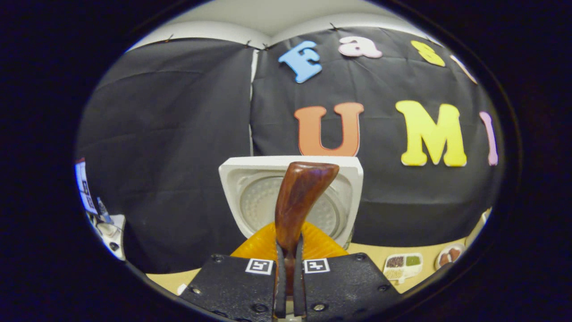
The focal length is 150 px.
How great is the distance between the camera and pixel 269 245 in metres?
0.091

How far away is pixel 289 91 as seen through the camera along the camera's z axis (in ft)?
2.072

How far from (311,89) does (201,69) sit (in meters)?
0.845

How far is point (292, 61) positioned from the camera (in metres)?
0.608

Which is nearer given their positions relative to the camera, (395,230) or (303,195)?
(303,195)

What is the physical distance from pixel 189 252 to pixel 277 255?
0.900 m

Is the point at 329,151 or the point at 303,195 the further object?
the point at 329,151

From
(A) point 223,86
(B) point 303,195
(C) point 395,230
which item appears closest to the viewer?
(B) point 303,195

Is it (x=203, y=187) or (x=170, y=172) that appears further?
(x=203, y=187)

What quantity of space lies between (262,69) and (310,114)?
48.9 cm

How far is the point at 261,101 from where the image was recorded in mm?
703

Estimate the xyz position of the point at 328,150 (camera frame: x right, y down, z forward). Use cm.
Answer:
(16.8, -6.2, 56.9)

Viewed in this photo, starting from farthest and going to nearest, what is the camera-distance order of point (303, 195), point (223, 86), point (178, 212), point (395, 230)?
1. point (223, 86)
2. point (178, 212)
3. point (395, 230)
4. point (303, 195)

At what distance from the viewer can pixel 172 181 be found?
57.1 centimetres

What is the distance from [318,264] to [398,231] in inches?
25.18

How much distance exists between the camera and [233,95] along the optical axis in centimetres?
76.3

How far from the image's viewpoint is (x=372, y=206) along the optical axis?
48.3cm

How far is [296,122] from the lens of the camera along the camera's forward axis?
24.76 inches

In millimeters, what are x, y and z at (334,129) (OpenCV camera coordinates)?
(198, -163, 556)

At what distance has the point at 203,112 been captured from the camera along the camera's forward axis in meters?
0.731

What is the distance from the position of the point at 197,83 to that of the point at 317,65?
77.4 cm

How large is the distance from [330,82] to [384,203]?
636 mm

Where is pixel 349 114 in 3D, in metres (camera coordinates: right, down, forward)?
(0.256, -0.232, 0.521)
